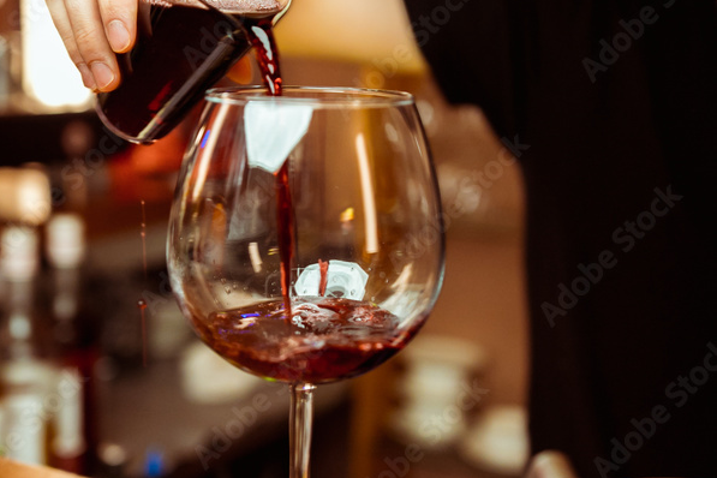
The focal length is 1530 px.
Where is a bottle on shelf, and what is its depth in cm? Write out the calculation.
Location: (71, 346)
Edges: (64, 214), (78, 471)
Size in pixels = sqrt((78 - 64)**2 + (471 - 214)**2) = 257 px
Physical size ~ 28.4 cm
Distance = focal length * physical size / size in pixels = 1530 * 28.4 / 257 = 169.1 cm
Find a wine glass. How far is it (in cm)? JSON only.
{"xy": [306, 312], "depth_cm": 60.1}
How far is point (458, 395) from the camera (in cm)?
201.8
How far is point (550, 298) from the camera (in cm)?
110.8
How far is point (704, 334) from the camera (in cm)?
102.7
